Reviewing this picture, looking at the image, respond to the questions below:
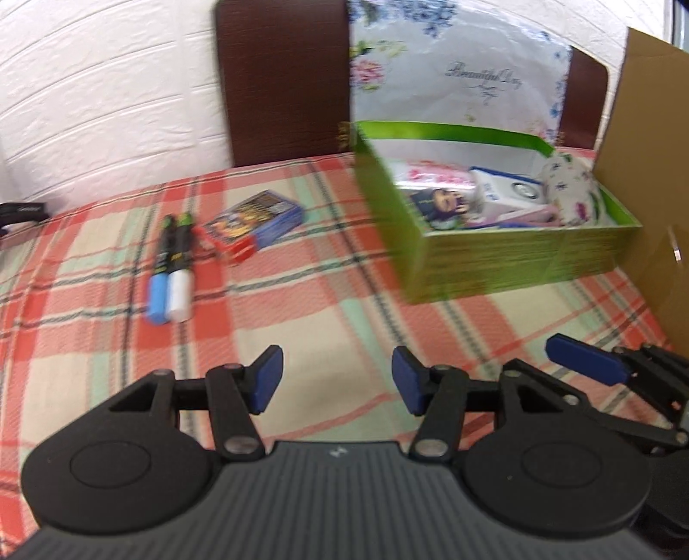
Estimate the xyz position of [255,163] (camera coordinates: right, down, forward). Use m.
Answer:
(-0.111, -0.160, 0.420)

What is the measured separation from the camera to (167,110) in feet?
1.113

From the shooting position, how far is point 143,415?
0.064 meters

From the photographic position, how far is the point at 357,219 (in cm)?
30.9

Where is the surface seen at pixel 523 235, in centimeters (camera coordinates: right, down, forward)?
(13.2, -3.1, 19.9)

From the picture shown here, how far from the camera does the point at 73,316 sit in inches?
8.39

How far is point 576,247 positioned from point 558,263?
23 mm

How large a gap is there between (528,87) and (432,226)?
0.433 metres

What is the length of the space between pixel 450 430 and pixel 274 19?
0.426 metres

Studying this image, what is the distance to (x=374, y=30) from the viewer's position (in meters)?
0.324

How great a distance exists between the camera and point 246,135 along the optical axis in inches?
15.29

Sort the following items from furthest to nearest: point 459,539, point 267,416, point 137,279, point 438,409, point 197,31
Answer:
1. point 197,31
2. point 137,279
3. point 267,416
4. point 438,409
5. point 459,539

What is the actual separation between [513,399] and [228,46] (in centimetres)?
42.6

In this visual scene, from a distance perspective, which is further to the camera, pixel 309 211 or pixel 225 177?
pixel 225 177

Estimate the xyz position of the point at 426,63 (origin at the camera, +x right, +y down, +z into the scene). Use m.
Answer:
(0.129, -0.308, 0.373)

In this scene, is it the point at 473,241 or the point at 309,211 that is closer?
the point at 473,241

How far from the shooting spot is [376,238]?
0.944 ft

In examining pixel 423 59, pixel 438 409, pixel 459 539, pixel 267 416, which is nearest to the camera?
pixel 459 539

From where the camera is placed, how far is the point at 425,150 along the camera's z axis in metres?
0.357

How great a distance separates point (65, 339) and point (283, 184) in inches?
11.24

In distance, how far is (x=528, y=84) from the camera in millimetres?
429

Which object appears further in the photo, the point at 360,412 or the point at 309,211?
the point at 309,211

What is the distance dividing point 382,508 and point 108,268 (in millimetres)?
317
